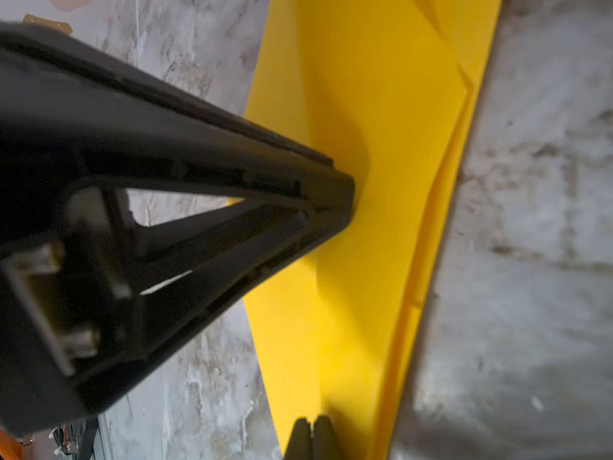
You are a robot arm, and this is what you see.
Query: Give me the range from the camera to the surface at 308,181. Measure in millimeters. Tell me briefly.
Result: The depth of the surface at 308,181 is 80 mm.
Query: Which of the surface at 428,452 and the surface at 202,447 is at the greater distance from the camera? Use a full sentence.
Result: Of the surface at 428,452 and the surface at 202,447, the one farther from the camera is the surface at 202,447.
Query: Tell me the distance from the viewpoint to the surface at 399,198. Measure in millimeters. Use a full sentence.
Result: In camera coordinates, the surface at 399,198 has a depth of 83 mm.
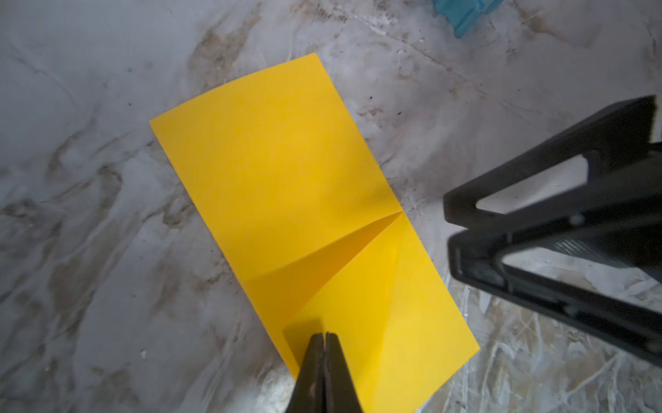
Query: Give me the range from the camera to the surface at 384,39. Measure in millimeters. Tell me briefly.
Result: The depth of the surface at 384,39 is 149 mm.
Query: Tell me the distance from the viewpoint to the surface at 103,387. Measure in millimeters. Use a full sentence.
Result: In camera coordinates, the surface at 103,387 has a depth of 103 mm.
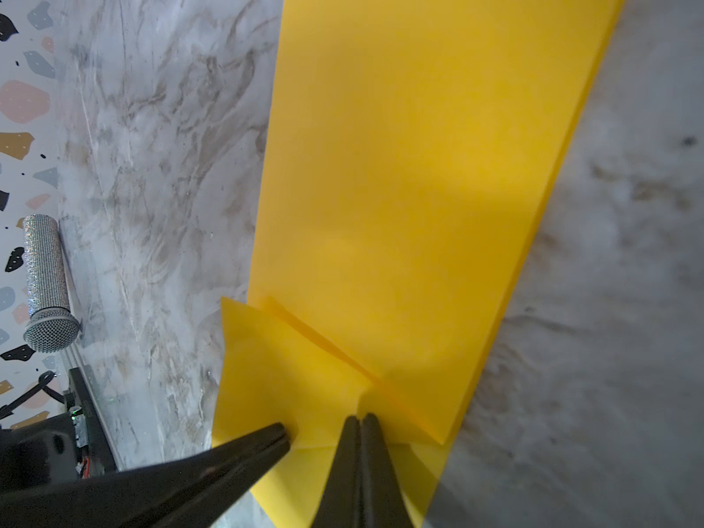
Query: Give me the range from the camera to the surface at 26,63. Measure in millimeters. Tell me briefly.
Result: The depth of the surface at 26,63 is 468 mm.
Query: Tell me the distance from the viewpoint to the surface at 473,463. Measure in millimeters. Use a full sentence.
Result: In camera coordinates, the surface at 473,463 has a depth of 76 mm.
